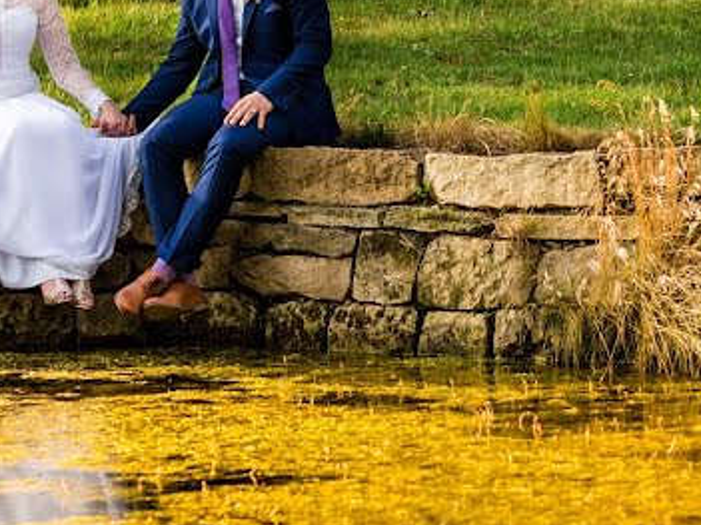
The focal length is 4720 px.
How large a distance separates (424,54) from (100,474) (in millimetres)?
10963

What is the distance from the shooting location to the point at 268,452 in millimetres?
12290

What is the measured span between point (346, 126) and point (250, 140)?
1313 millimetres

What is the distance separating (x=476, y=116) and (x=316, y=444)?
18.8 ft

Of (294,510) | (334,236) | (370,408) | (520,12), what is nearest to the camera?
(294,510)

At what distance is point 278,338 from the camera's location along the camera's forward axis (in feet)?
53.8

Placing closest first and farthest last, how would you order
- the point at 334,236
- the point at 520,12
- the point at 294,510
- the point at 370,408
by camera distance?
1. the point at 294,510
2. the point at 370,408
3. the point at 334,236
4. the point at 520,12

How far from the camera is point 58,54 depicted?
652 inches

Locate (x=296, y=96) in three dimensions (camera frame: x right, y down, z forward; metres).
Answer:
(-0.18, -0.56, 16.06)

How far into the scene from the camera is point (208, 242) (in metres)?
15.6

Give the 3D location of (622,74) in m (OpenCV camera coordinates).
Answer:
(1.18, -0.82, 20.52)

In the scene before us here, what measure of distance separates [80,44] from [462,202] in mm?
7679

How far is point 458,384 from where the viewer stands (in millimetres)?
14643

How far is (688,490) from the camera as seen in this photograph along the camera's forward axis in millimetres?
11202

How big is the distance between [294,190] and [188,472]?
4.46 metres

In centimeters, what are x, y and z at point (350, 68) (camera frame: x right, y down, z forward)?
(0, -89, 2176)

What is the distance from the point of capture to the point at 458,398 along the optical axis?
14023 millimetres

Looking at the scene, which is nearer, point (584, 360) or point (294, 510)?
point (294, 510)

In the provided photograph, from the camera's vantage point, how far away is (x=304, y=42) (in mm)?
15915

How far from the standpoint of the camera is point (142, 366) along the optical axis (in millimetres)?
15503

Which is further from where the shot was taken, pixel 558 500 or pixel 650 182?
pixel 650 182

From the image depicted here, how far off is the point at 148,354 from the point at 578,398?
2.54 metres

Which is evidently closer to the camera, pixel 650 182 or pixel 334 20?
pixel 650 182
